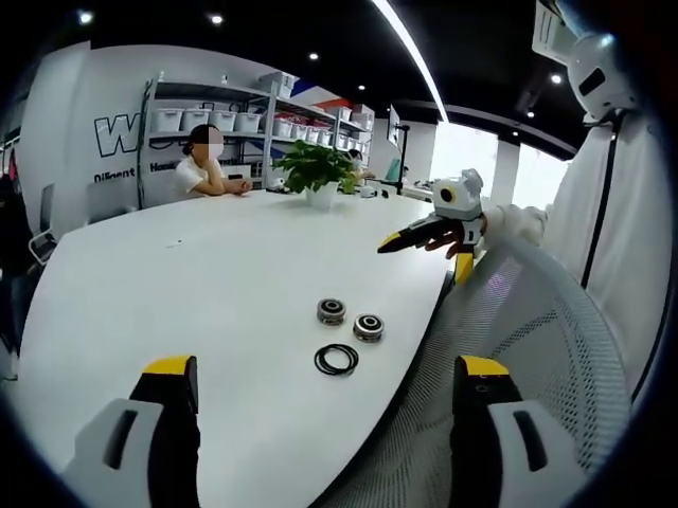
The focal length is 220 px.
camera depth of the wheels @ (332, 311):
31.3 cm
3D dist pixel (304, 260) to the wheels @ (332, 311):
20.2 cm
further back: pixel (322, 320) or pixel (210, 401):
pixel (322, 320)
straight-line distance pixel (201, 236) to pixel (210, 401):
51.1 cm
